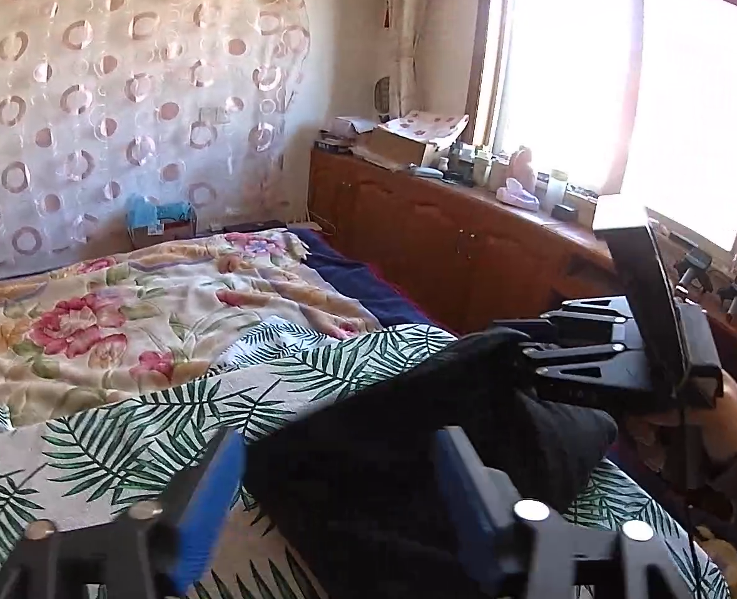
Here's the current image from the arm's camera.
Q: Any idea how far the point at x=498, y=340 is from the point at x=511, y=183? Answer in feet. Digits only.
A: 4.6
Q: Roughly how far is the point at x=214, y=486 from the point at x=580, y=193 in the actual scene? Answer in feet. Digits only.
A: 5.6
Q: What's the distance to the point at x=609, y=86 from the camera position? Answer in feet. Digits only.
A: 4.1
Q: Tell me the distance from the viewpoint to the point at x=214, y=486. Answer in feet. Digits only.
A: 0.3
